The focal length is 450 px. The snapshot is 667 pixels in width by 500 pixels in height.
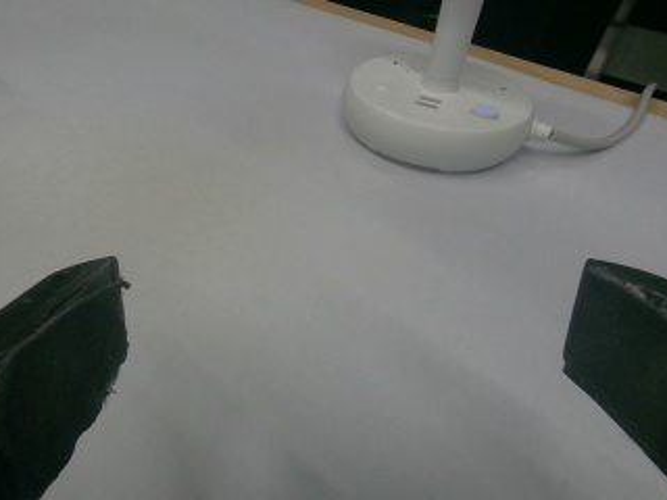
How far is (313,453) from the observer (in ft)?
0.472

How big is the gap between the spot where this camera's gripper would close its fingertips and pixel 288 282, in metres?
0.086

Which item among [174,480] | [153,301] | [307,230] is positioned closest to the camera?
[174,480]

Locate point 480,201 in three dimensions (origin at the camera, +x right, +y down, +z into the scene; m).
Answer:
(0.080, -0.027, 0.256)

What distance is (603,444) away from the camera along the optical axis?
6.25 inches

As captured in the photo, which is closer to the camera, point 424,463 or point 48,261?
point 424,463

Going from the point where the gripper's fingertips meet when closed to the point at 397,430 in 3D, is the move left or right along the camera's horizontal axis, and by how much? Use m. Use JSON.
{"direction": "right", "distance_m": 0.021}

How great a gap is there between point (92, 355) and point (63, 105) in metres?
0.281

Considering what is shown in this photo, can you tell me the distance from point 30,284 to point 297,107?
0.206 meters

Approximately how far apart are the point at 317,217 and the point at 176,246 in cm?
7.1

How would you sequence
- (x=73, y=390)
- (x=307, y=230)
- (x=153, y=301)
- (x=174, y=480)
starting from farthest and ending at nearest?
(x=307, y=230) > (x=153, y=301) > (x=174, y=480) > (x=73, y=390)

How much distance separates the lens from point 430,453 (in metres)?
0.149

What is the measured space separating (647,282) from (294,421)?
0.109m

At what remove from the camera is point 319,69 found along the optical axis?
37.0 centimetres

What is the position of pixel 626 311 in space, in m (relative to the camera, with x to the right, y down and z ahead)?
(0.048, 0.010, 0.079)

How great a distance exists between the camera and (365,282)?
0.201 m

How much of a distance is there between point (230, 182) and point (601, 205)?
0.208 metres

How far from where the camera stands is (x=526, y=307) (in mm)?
201

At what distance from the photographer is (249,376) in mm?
161

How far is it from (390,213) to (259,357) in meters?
0.109

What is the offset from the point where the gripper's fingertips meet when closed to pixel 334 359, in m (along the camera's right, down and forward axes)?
(0.000, 0.034, 0.057)

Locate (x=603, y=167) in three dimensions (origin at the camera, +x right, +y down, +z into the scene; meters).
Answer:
(0.169, -0.052, 0.297)

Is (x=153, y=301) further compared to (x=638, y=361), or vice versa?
(x=153, y=301)

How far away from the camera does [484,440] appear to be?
0.506ft

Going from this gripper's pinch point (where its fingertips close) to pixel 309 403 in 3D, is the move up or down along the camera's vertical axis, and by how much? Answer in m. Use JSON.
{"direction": "down", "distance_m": 0.046}

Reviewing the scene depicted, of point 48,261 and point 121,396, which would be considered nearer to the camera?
point 121,396

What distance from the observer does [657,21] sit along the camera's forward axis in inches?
57.08
